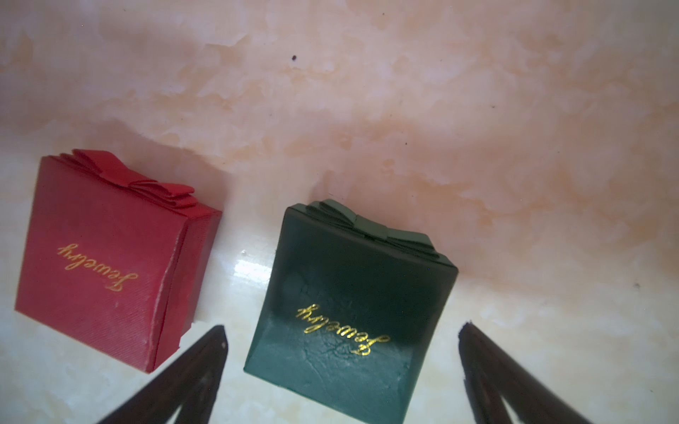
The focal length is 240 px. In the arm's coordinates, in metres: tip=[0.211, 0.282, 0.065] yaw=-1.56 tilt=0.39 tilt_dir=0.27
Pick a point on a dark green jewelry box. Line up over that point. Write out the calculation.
Dark green jewelry box: pixel (361, 281)
Spot straight below the gripper: (345, 318)
Offset right in the picture ≈ 0.007 m
Offset up in the picture ≈ 0.017 m
Picture right, in the arm's axes = (cos(yaw), sin(yaw)) = (cos(-1.56), sin(-1.56)) = (0.011, -1.000)
Picture up, in the arm's axes = (-sin(yaw), cos(yaw)) = (1.000, 0.011)
Move = offset right × picture right + offset up × picture up = 0.007 × (0.011, -1.000) + 0.017 × (1.000, 0.011) = (0.017, -0.007) m
New position = tip + move = (0.211, 0.282) + (0.017, -0.007) = (0.228, 0.275) m
Length of the move = √(0.017² + (-0.007)²) = 0.018 m
Already lined up (within 0.02 m)? 0.018 < 0.02, so yes
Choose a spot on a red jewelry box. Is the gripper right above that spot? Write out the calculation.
Red jewelry box: pixel (121, 237)
Spot straight below the gripper: (345, 318)
Offset right in the picture ≈ -0.114 m
Offset up in the picture ≈ 0.031 m
Picture right, in the arm's axes = (cos(yaw), sin(yaw)) = (cos(-1.56), sin(-1.56)) = (0.011, -1.000)
Picture up, in the arm's axes = (-sin(yaw), cos(yaw)) = (1.000, 0.011)
Move = offset right × picture right + offset up × picture up = -0.114 × (0.011, -1.000) + 0.031 × (1.000, 0.011) = (0.030, 0.114) m
New position = tip + move = (0.211, 0.282) + (0.030, 0.114) = (0.241, 0.396) m
Length of the move = √(0.030² + 0.114²) = 0.118 m
Lined up (within 0.02 m)? 0.118 ≥ 0.02, so no
